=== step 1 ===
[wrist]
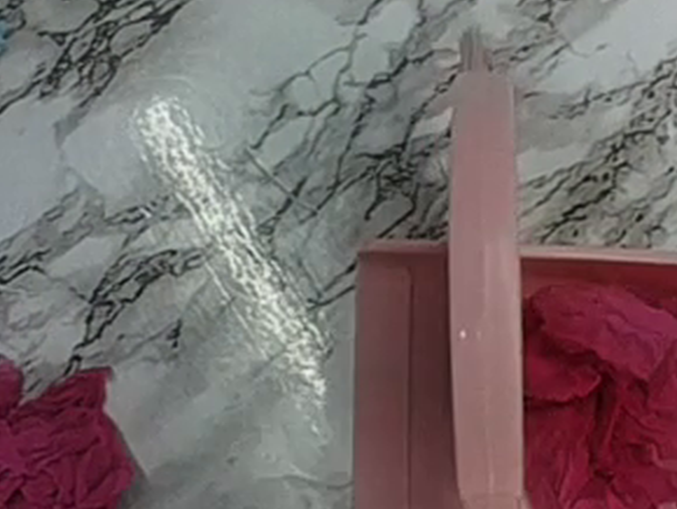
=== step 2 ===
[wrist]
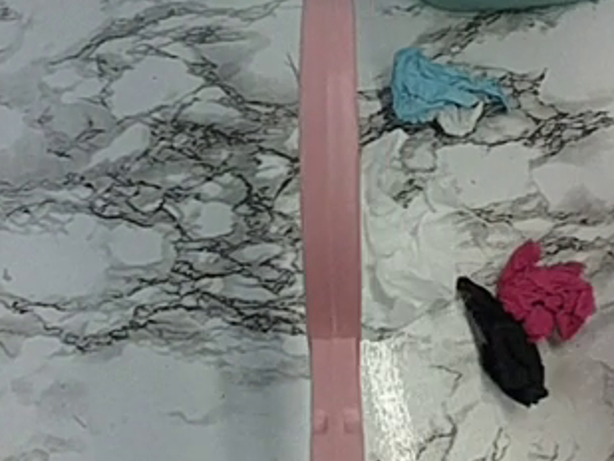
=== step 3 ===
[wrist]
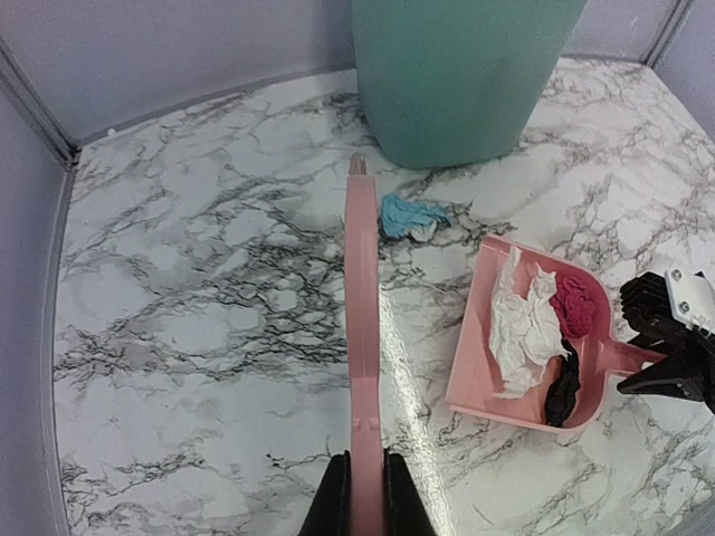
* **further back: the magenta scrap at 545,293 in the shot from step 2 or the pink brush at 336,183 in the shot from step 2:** The magenta scrap.
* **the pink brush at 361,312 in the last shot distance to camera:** 11 centimeters.
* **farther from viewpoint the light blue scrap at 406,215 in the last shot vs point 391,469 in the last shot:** The light blue scrap at 406,215 in the last shot.
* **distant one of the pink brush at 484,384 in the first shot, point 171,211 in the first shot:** Point 171,211 in the first shot.
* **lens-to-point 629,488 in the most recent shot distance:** 27 centimeters.
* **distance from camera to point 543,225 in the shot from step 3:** 39 centimeters.
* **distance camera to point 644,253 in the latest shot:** 38 centimeters.
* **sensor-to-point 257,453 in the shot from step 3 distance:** 30 centimeters.
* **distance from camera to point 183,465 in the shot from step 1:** 22 centimeters.
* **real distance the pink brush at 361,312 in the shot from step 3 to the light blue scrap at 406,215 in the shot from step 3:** 26 centimeters.
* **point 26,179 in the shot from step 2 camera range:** 37 centimeters.
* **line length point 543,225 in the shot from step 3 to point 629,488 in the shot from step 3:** 30 centimeters.
